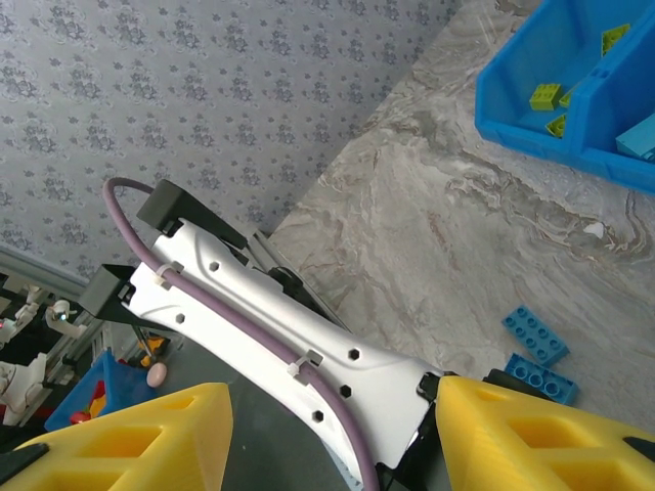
Question: If this photo were flipped left-to-right, on which side would the small blue brick at (544, 345) appear, left or right?
Answer: Left.

Question: Sweeping sideways from the photo's centre, which direction gets you to the edge without ever passing the small blue brick at (544, 345), left or right?
Answer: Left.

